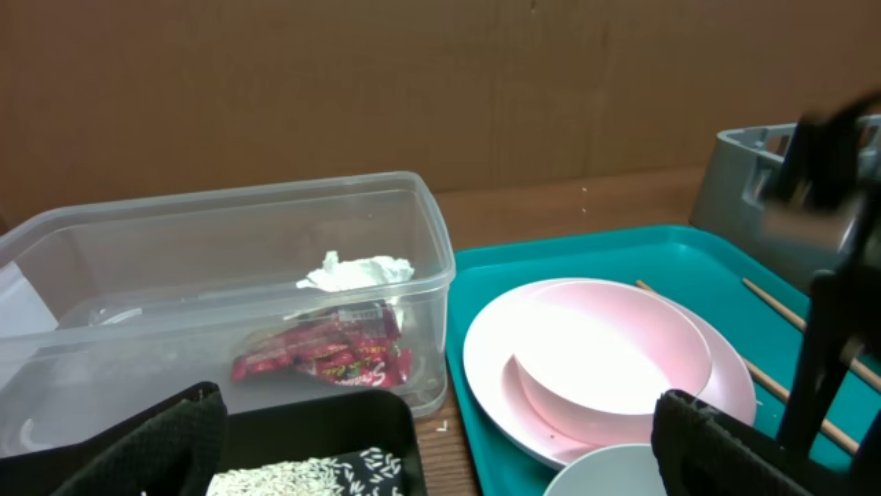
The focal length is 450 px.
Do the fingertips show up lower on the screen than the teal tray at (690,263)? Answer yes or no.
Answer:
Yes.
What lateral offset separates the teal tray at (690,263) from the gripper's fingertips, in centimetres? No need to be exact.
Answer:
About 25 centimetres right, I think.
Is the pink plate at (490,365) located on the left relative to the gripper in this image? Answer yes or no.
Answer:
No
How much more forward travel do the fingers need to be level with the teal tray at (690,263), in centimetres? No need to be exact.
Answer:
The teal tray at (690,263): 32 centimetres.
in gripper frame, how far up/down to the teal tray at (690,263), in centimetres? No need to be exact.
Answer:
Go 14 centimetres down.
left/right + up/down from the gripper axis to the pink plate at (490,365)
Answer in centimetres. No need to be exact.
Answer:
Move 3 centimetres right and 14 centimetres down.
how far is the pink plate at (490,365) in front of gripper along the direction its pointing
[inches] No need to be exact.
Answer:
I'd say 7 inches.
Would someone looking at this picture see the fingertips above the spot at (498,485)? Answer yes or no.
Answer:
Yes.
